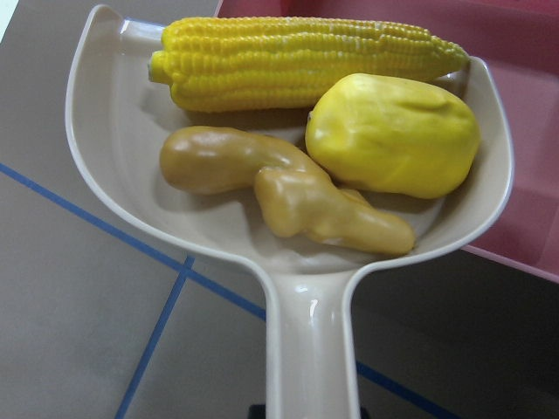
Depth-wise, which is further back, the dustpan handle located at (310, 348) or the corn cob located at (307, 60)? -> the corn cob
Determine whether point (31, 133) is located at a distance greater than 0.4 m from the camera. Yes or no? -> yes
